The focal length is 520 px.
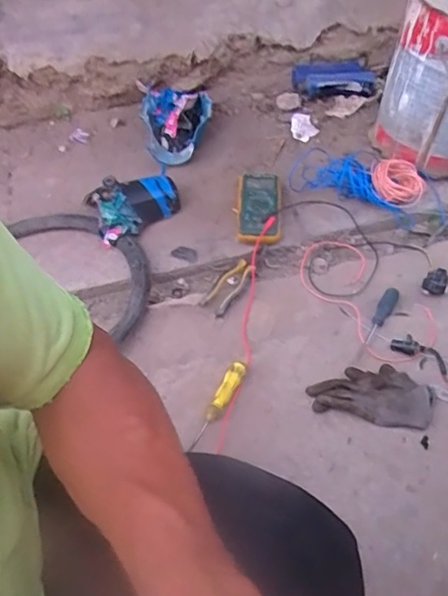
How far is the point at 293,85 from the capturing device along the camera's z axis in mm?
1520

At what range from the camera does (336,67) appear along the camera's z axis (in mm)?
1489

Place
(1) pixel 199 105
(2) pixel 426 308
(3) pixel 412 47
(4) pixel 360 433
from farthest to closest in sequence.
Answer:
(1) pixel 199 105 → (3) pixel 412 47 → (2) pixel 426 308 → (4) pixel 360 433

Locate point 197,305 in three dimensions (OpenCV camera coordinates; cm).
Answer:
(-5.3, 1.5, 104.7)

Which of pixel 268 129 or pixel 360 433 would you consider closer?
pixel 360 433

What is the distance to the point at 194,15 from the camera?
141.5cm

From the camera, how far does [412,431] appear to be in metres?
0.84

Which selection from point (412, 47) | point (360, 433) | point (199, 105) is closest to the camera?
point (360, 433)

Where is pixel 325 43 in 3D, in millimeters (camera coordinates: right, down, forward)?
(311, -782, 1610)

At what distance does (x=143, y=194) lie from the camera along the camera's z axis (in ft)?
3.91

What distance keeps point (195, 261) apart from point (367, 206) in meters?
0.42

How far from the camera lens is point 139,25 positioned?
4.701 ft

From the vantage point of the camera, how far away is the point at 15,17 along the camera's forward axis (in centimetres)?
141.1

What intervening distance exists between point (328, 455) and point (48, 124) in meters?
1.16

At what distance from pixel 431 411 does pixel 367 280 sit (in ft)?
1.04

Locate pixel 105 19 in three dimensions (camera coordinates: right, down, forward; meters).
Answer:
(-0.328, -0.772, 1.467)

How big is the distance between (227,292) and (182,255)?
0.433ft

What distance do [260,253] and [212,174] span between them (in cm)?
32.8

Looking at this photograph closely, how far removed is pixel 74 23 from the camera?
1.42 m

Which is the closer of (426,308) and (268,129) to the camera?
(426,308)

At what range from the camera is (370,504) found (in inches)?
30.78

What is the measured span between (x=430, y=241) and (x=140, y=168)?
2.503 feet

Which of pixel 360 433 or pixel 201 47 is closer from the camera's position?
pixel 360 433
